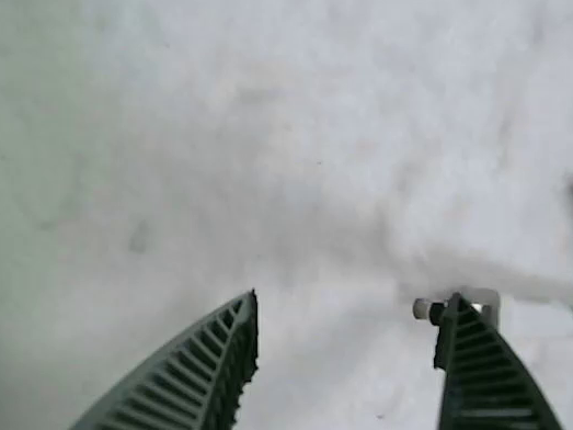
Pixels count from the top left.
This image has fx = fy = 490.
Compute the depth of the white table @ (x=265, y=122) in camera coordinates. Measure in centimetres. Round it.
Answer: That's 14 cm.
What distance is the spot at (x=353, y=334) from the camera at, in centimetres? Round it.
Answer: Approximately 14 cm.
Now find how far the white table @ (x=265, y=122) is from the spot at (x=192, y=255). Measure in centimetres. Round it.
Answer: Roughly 4 cm in a straight line.
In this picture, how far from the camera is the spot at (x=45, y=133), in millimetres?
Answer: Roughly 140 mm.
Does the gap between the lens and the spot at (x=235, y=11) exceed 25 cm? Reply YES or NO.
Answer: NO
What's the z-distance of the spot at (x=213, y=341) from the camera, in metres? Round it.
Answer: 0.10 m.
